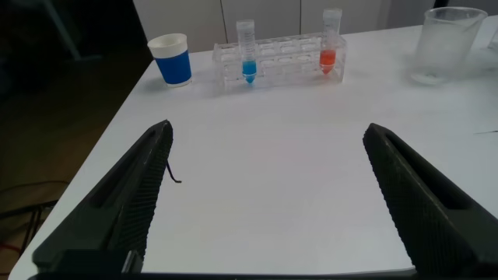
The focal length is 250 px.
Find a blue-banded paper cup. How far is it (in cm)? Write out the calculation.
Pixel: (177, 73)
Endpoints: (166, 35), (173, 86)
Size in the image = sqrt((173 - 166)**2 + (86 - 35)**2) = 51 px
True size ~ 10.8 cm
Distance = focal length * true size / size in the image = 250 * 10.8 / 51 = 52.9 cm
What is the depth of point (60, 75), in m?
2.752
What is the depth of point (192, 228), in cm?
27.9
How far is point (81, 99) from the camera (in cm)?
228.6
